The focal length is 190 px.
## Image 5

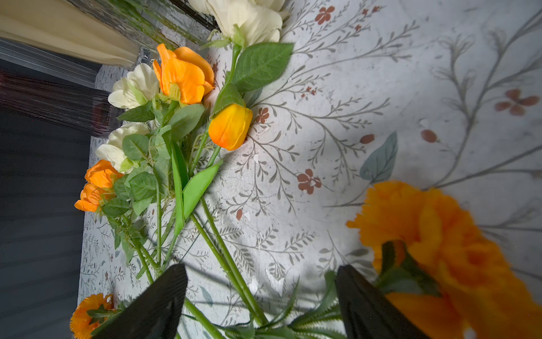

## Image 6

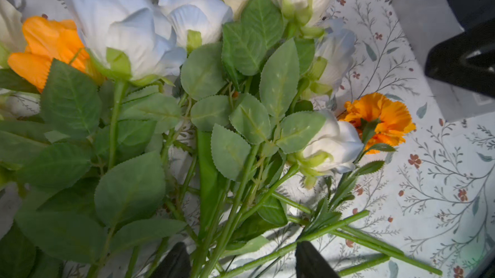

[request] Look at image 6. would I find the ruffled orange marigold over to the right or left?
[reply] Right.
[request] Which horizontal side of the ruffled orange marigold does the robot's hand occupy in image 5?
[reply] Right.
